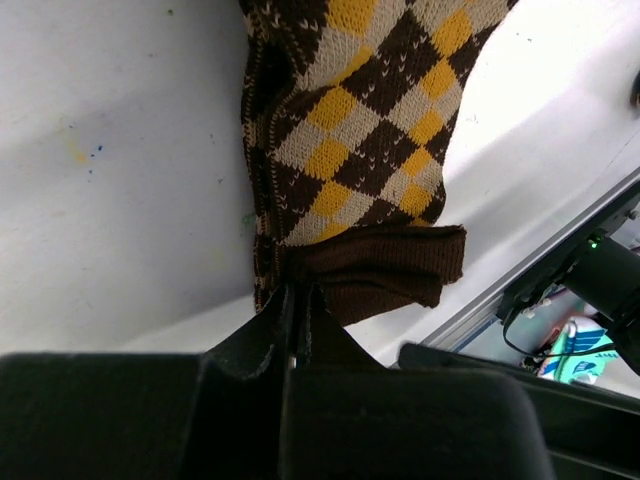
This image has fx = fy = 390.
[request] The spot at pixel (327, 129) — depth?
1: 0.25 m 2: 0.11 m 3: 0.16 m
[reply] 2: 0.11 m
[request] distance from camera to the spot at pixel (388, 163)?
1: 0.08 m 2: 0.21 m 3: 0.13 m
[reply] 3: 0.13 m
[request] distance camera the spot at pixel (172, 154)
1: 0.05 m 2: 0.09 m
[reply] 2: 0.09 m
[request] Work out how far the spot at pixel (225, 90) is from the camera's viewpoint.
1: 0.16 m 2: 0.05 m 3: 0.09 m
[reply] 3: 0.09 m
